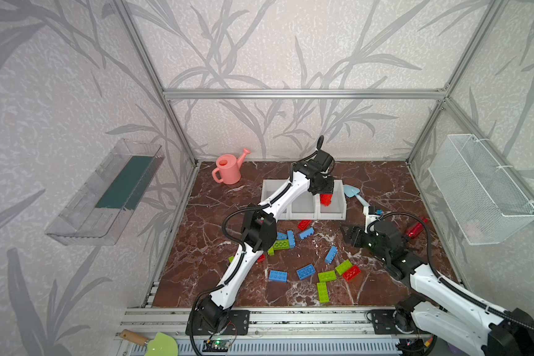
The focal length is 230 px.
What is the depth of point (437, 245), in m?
0.929
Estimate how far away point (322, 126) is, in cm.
111.9
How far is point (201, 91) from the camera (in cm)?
95.7
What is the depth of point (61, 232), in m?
0.563
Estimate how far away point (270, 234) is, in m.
0.614
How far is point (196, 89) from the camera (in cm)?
95.6
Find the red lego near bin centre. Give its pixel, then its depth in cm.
(303, 225), 96.0 cm
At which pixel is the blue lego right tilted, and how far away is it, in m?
(333, 251), 0.881 m
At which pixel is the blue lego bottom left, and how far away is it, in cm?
(274, 275), 83.5 cm
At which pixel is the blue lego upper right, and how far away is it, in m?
(310, 231), 0.936 m
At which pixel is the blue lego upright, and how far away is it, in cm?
(290, 234), 92.3 cm
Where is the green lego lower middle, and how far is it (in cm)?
(328, 276), 84.0 cm
